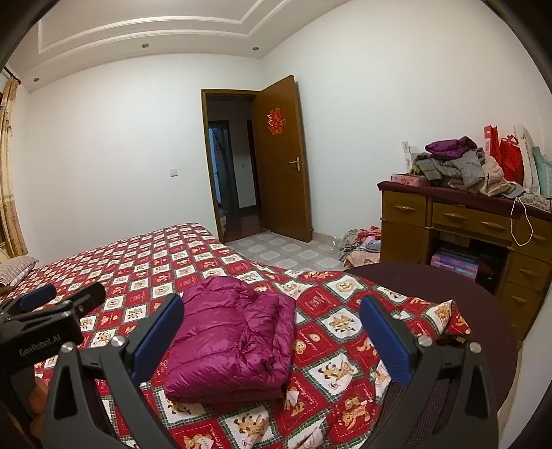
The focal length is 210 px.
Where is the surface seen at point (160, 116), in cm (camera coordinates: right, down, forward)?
(-122.4, -136.5, 186.5)

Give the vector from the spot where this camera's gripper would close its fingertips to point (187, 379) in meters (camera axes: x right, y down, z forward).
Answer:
(-0.128, 0.177, 0.128)

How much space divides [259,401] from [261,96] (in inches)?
119.47

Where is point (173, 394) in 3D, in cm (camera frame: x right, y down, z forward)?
(-15.5, 24.7, 24.7)

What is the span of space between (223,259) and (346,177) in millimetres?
1491

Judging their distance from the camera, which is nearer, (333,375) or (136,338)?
(136,338)

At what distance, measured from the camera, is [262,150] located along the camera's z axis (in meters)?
2.749

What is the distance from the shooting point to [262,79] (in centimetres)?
240.5

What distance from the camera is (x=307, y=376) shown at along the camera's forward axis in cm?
29.9

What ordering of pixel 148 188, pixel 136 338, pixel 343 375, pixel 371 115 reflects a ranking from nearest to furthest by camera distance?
pixel 136 338
pixel 343 375
pixel 371 115
pixel 148 188

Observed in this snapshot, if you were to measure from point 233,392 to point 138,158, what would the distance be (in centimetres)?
235.0

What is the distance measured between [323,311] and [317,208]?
6.466 feet

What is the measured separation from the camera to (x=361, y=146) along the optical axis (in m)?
1.578

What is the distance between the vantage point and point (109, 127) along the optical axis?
5.121ft

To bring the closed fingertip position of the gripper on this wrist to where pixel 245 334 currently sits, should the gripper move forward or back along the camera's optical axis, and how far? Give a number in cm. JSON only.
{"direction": "forward", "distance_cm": 21.5}

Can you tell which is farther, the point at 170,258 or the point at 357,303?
the point at 170,258

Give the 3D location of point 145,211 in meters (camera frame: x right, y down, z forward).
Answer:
(-1.344, -0.295, 1.998)

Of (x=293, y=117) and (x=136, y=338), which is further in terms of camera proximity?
(x=293, y=117)

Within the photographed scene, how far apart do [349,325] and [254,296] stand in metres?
0.224

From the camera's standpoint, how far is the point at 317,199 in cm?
227.5

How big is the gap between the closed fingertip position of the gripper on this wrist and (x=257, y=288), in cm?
48.3

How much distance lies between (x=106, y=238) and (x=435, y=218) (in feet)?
9.032

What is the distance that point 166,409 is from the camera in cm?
25.2

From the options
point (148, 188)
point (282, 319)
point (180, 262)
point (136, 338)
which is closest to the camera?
point (136, 338)

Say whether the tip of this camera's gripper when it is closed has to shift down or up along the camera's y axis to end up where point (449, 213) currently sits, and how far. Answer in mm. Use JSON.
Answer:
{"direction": "up", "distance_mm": 162}

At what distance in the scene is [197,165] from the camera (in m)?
2.240

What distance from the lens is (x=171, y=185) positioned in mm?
2117
